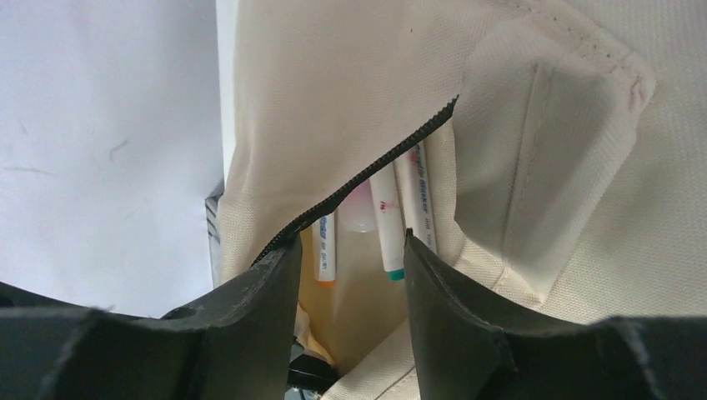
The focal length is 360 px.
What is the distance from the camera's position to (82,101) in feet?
1.421

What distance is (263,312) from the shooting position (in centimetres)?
8.4

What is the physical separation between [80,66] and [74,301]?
36.8 cm

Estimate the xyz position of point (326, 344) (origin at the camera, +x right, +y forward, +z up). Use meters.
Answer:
(-0.019, 0.213, -0.085)

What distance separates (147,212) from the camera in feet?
1.878

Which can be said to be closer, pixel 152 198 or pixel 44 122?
pixel 44 122

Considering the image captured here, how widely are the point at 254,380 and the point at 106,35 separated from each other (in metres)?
0.493

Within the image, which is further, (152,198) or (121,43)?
(152,198)

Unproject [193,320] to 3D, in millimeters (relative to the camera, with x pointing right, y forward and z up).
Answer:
(-31, 66, -22)

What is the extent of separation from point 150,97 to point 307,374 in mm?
455

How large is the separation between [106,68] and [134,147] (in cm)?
11.3

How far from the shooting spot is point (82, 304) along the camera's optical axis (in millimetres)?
572

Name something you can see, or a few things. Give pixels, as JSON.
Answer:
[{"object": "orange cap", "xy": [326, 249]}]

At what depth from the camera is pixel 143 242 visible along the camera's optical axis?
59.8 cm

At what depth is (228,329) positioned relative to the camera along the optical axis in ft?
0.200

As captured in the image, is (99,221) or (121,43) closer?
(121,43)

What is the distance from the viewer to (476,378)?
0.062 m

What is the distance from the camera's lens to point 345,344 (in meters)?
0.207
